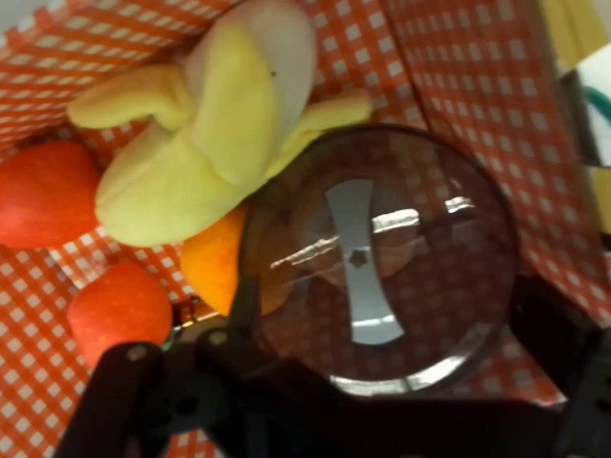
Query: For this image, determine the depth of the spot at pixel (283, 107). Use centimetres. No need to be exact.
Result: Approximately 17 cm.
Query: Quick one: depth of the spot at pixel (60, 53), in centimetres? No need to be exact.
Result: I'd estimate 14 cm.
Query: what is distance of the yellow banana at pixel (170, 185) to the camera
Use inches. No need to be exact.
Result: Close to 7 in.
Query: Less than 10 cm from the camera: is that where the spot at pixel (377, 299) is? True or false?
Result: false
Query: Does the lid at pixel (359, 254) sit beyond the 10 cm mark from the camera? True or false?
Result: true
